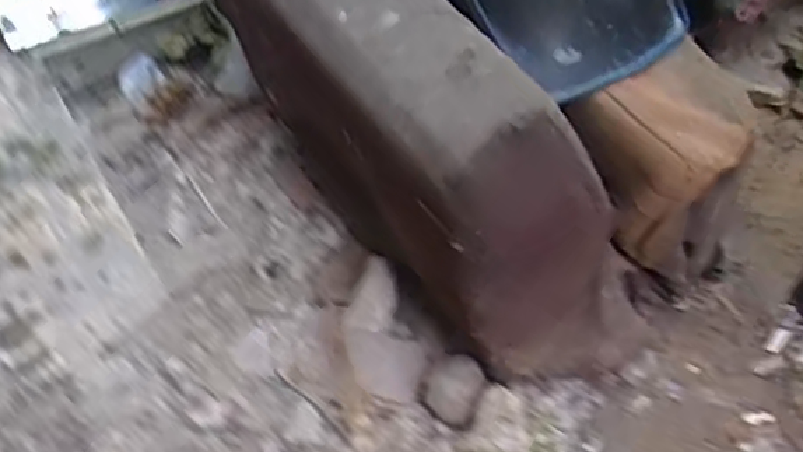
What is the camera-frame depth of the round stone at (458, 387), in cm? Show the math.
Edge pixels: (466, 355), (440, 420)
Actual span across the line of sight ≈ 12.5 cm
Span in pixels = √((466 - 440)² + (420 - 355)²) = 70 px
Focal length ≈ 810 px
Depth = focal length × actual span / span in pixels = 810 × 12.5 / 70 = 144.6 cm
